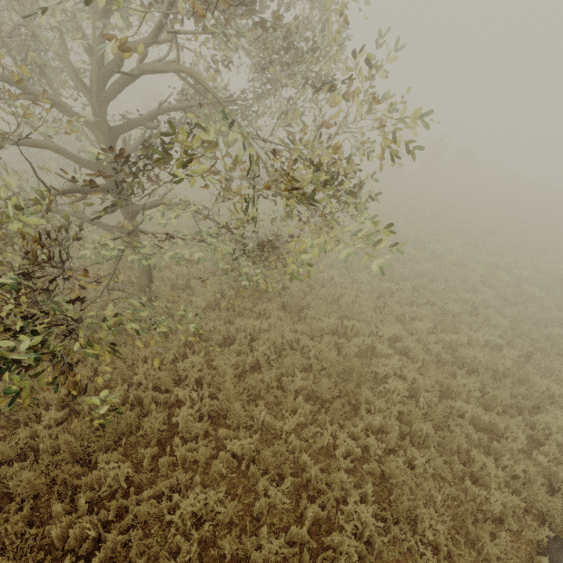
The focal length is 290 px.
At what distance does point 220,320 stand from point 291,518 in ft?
15.7

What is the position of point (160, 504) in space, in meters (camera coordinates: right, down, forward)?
(-1.93, 3.55, 4.65)

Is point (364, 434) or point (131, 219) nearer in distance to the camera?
point (364, 434)

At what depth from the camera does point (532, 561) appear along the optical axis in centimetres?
452

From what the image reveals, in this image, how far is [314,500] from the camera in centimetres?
491

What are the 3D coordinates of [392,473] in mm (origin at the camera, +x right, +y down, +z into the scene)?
(1972, 3400, 5120)

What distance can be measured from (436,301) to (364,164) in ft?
80.5

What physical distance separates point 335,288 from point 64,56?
28.5 feet

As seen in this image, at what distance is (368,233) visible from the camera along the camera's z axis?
12.7ft

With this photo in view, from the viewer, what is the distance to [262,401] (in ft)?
20.8

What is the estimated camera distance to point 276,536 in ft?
14.7

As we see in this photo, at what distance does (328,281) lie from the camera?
988cm

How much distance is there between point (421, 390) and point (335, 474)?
296cm

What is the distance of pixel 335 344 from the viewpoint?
8.02 m

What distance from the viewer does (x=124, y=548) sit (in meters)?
4.17

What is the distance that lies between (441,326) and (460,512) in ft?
17.2

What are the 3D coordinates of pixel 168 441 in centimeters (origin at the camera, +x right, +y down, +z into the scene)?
(-211, 300, 547)

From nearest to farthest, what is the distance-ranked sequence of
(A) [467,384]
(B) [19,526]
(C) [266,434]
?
(B) [19,526] → (C) [266,434] → (A) [467,384]

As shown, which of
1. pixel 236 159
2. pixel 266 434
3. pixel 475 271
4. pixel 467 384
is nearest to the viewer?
pixel 236 159

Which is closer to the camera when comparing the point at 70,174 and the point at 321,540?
the point at 321,540

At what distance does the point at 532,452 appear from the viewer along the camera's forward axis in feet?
19.8

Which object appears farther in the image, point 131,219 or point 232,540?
point 131,219
